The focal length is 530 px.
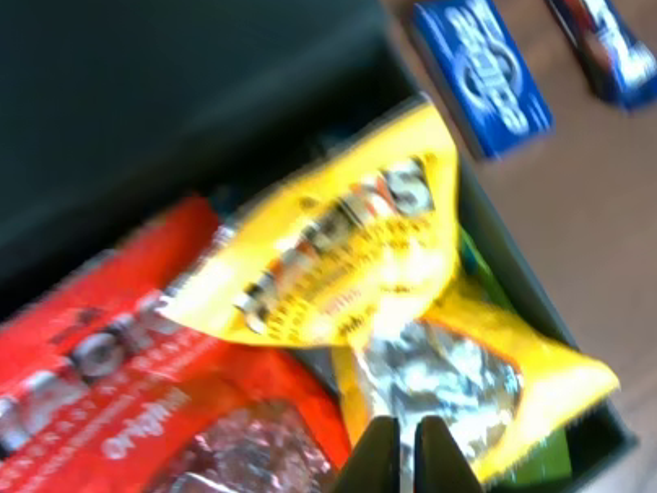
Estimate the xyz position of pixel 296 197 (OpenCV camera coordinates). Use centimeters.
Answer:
(-0.9, -1.5, 17.1)

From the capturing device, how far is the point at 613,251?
0.864 ft

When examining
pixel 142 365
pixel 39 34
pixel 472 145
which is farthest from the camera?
pixel 472 145

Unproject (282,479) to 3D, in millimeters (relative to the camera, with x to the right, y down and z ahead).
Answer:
(-16, 85, 196)

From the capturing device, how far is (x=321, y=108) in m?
0.210

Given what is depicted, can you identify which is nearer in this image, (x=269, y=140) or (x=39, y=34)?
(x=39, y=34)

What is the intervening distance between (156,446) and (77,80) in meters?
0.124

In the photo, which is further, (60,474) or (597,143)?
(597,143)

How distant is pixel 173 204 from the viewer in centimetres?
21.5

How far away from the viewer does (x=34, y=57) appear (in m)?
0.172

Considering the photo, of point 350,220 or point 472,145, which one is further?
point 472,145

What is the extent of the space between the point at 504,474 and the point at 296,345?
98mm

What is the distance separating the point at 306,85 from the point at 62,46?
0.074 meters

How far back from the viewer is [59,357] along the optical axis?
0.190 meters

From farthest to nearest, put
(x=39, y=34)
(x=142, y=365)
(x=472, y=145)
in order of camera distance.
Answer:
(x=472, y=145) > (x=142, y=365) > (x=39, y=34)

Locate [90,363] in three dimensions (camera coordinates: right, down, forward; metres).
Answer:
(-0.080, 0.040, 0.192)

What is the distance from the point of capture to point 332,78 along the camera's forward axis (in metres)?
0.191

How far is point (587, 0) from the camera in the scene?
234 millimetres

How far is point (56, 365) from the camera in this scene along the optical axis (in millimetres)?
190

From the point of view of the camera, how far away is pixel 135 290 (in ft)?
0.650

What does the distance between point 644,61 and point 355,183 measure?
0.572 ft

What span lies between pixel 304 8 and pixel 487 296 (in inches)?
5.00

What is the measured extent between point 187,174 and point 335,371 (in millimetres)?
92
